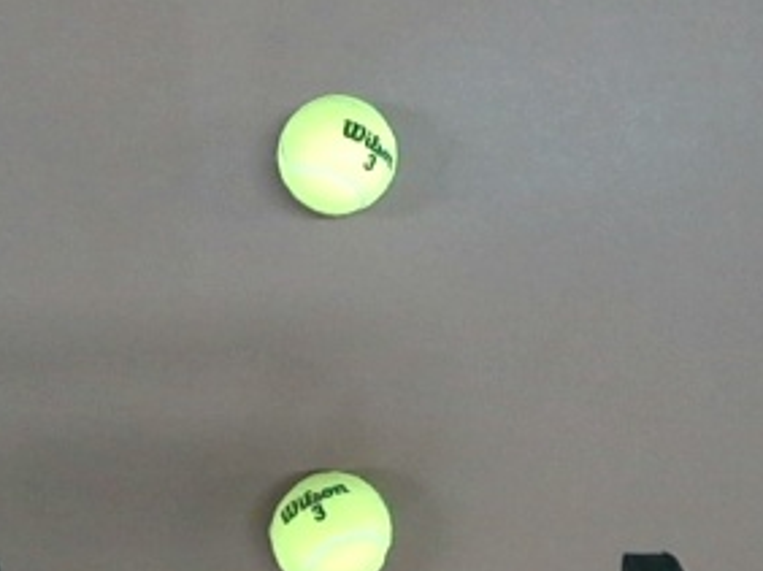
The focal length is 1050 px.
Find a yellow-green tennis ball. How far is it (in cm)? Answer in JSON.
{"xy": [331, 534], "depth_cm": 57.2}
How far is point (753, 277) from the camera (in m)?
0.63
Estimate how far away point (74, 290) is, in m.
0.63
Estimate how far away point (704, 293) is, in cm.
63.3
